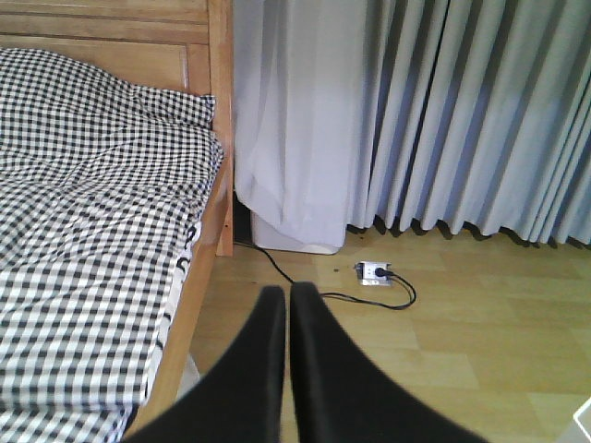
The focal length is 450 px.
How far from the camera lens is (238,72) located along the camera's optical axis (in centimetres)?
144.4

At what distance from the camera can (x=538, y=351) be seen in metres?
1.368

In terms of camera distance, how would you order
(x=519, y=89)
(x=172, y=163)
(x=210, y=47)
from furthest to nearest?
1. (x=519, y=89)
2. (x=210, y=47)
3. (x=172, y=163)

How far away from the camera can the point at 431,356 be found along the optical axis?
4.351ft

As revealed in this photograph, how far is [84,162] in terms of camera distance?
1.102 metres

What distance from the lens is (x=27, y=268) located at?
2.162ft

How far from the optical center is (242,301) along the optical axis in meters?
1.475

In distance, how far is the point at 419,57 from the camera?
1.531 metres

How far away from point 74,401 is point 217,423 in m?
0.604

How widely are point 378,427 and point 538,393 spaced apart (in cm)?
143.3

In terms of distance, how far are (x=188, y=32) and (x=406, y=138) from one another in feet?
2.698

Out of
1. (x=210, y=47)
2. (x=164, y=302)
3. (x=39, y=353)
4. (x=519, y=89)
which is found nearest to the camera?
(x=39, y=353)

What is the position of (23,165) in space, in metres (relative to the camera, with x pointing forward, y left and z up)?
(1.055, 0.602, 0.085)

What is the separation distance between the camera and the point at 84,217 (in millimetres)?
816

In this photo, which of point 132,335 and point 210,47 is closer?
point 132,335

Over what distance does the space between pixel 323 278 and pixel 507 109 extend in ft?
2.855

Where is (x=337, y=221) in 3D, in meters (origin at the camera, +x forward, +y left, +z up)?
(1.619, -0.181, -0.066)

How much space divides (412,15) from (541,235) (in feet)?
3.306

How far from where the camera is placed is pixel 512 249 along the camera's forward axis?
1825 mm

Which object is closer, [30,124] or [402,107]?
[30,124]

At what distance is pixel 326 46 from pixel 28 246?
101.8cm

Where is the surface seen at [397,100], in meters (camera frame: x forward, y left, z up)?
(1.567, -0.379, 0.350)

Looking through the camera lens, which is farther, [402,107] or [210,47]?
[402,107]
